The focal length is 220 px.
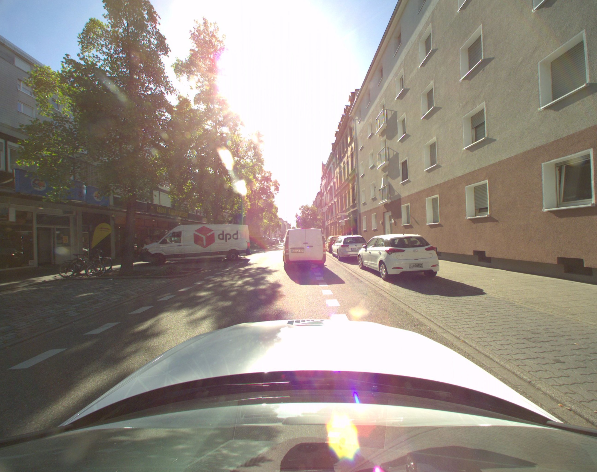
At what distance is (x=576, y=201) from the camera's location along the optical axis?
5.92 m

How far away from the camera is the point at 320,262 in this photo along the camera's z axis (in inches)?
380

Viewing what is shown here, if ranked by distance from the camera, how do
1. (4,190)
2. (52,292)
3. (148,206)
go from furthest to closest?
(148,206)
(4,190)
(52,292)

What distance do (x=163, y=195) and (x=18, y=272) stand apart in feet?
46.6

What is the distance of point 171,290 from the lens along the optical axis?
703 cm

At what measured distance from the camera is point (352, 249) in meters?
12.8

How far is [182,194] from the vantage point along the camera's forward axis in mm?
18850

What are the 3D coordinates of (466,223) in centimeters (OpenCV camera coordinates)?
(677, -47, 926)

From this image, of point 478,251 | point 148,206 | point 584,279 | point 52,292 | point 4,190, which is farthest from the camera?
point 148,206

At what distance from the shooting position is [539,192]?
6.44 m

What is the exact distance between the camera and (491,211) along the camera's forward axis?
800cm

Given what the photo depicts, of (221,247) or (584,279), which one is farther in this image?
(221,247)

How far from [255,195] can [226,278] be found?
126 ft

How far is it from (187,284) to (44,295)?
3873mm

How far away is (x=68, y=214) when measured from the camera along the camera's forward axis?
46.1 ft

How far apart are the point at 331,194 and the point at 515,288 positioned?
39551mm

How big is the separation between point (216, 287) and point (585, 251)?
32.3ft

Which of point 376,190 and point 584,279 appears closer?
point 584,279

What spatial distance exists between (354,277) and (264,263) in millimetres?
6115

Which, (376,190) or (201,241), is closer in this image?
(201,241)

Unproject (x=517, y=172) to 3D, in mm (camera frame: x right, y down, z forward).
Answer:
(6765, -1919, 7047)

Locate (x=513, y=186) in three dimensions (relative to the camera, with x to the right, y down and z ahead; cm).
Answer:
(678, -153, 718)

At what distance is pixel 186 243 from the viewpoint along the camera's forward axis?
14.3 m
